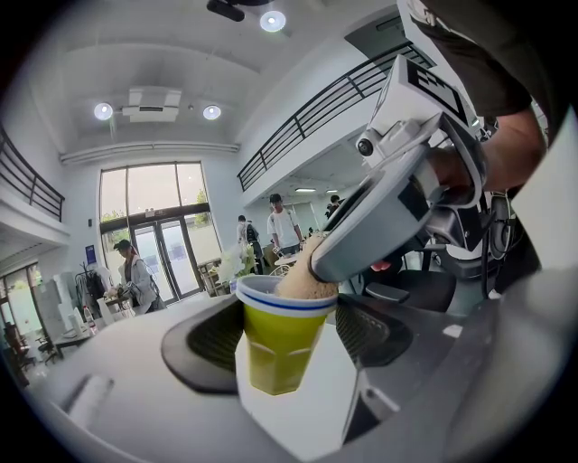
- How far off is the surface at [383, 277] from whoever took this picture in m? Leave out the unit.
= 0.86
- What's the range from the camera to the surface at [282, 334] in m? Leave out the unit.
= 0.08
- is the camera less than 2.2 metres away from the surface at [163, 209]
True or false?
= false
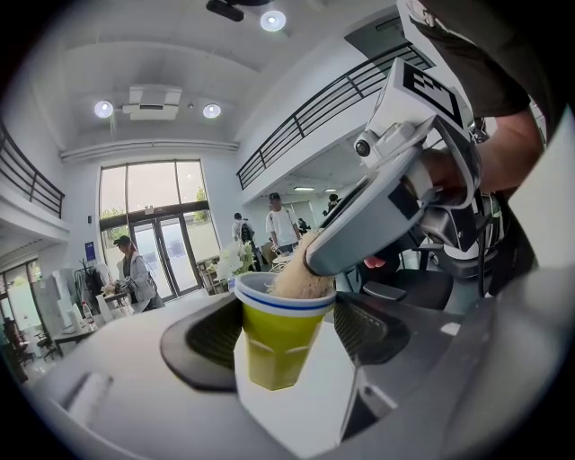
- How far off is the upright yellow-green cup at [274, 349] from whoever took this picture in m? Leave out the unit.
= 0.08
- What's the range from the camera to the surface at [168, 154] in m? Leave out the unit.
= 3.28
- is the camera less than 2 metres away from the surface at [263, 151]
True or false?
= false
